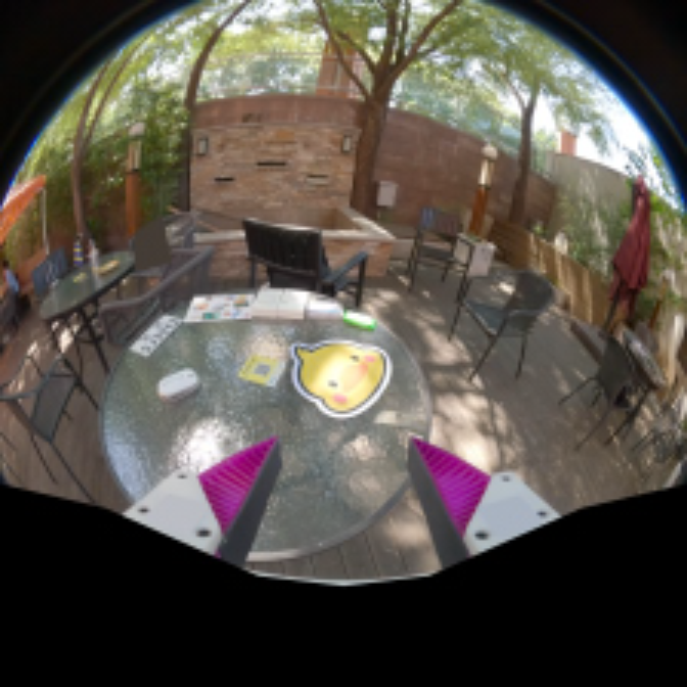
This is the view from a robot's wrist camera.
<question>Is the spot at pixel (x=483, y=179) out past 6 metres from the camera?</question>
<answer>no</answer>
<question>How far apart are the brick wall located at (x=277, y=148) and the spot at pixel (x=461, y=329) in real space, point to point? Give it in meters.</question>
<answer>3.56 metres</answer>
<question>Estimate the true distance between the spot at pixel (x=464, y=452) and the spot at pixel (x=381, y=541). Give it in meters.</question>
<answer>0.67 metres</answer>
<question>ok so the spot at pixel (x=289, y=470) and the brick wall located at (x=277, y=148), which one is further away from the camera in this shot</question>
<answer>the brick wall located at (x=277, y=148)</answer>
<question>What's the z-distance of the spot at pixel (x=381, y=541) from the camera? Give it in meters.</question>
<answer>0.84 metres</answer>
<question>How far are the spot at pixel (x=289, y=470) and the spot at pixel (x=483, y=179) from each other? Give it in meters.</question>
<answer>4.44 metres</answer>
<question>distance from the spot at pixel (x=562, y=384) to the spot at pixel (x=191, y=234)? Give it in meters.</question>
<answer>3.28 metres</answer>
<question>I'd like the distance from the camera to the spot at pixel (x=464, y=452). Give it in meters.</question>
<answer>1.24 metres</answer>
